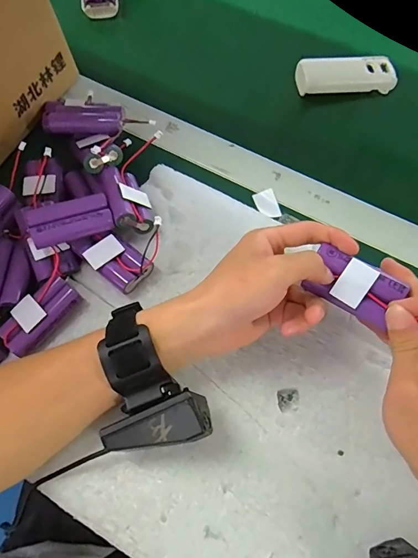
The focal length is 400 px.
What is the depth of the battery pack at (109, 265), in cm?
33.8
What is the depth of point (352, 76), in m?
0.424
